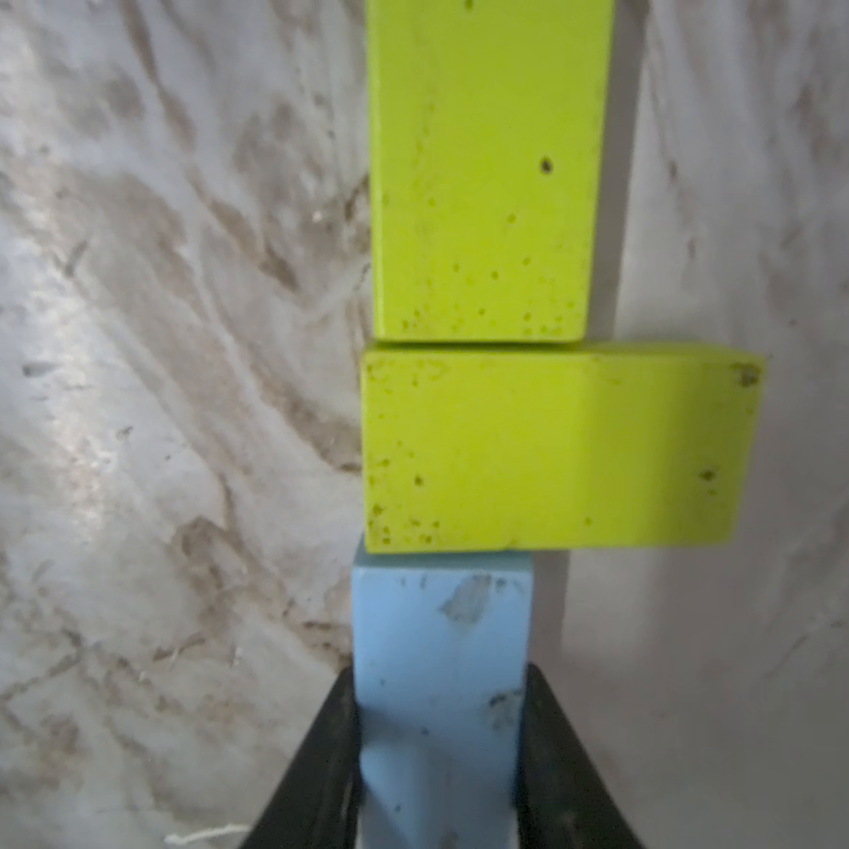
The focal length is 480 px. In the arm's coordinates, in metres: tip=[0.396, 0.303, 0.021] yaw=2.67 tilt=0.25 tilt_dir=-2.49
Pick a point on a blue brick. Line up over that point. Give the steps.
Blue brick: at (440, 647)
Where the gripper would land: (444, 692)
Offset right in the picture ~ -0.003 m
Offset up in the picture ~ 0.021 m
Picture right, in the arm's axes = (cos(yaw), sin(yaw)) = (cos(2.67), sin(2.67)) = (-0.891, 0.454)
Picture up, in the arm's axes = (-sin(yaw), cos(yaw)) = (-0.454, -0.891)
Move = offset right * picture right + offset up * picture up = -0.003 * (-0.891, 0.454) + 0.021 * (-0.454, -0.891) = (-0.007, -0.020) m
New position = tip + move = (0.396, 0.303) + (-0.007, -0.020) = (0.389, 0.283) m
Length of the move = sqrt((-0.007)**2 + (-0.020)**2) = 0.021 m
Already lined up (within 0.02 m)? 0.021 >= 0.02, so no
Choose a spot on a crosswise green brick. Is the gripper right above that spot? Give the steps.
Crosswise green brick: at (558, 450)
Where the gripper would land: (444, 692)
Offset right in the picture ~ 0.015 m
Offset up in the picture ~ 0.052 m
Picture right, in the arm's axes = (cos(yaw), sin(yaw)) = (cos(2.67), sin(2.67)) = (-0.891, 0.454)
Picture up, in the arm's axes = (-sin(yaw), cos(yaw)) = (-0.454, -0.891)
Move = offset right * picture right + offset up * picture up = 0.015 * (-0.891, 0.454) + 0.052 * (-0.454, -0.891) = (-0.037, -0.040) m
New position = tip + move = (0.396, 0.303) + (-0.037, -0.040) = (0.359, 0.263) m
Length of the move = sqrt((-0.037)**2 + (-0.040)**2) = 0.054 m
Lined up (within 0.02 m)? 0.054 >= 0.02, so no
